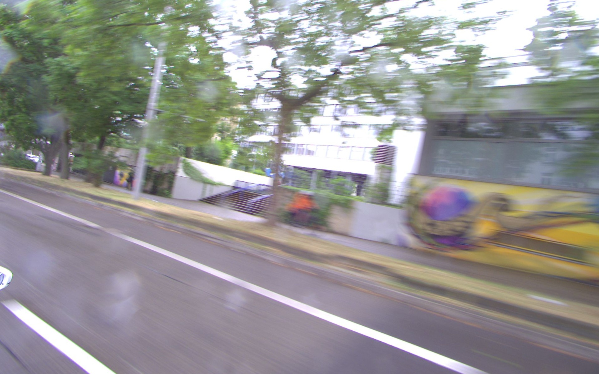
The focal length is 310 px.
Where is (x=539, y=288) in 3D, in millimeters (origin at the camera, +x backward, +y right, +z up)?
(-7923, 6149, -2298)

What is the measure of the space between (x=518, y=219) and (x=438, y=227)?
2684 mm

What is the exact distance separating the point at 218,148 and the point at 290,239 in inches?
841

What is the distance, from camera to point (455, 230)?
39.8 feet

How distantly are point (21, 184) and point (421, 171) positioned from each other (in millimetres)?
20517

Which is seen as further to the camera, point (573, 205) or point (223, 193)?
point (223, 193)

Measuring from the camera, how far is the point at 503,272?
9.81 metres

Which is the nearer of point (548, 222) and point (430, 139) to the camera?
point (548, 222)

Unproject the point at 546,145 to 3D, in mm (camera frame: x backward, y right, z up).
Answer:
(-10746, 8579, 1672)

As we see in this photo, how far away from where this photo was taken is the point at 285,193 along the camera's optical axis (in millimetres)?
18797

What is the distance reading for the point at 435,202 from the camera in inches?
501

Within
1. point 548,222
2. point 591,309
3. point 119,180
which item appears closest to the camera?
point 591,309

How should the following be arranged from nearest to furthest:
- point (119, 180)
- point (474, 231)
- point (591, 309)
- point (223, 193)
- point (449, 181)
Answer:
point (591, 309), point (474, 231), point (449, 181), point (223, 193), point (119, 180)

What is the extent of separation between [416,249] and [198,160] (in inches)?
785

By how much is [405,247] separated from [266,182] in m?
20.5

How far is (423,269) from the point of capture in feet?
23.4

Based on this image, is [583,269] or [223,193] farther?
[223,193]

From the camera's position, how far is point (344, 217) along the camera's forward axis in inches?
624

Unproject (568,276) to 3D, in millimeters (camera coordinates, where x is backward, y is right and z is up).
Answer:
(-9755, 8475, -2484)

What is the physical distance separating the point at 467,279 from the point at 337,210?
9.54m

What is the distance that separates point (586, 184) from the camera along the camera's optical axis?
32.7 ft

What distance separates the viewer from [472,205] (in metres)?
11.8

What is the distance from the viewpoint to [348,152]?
54.6 m
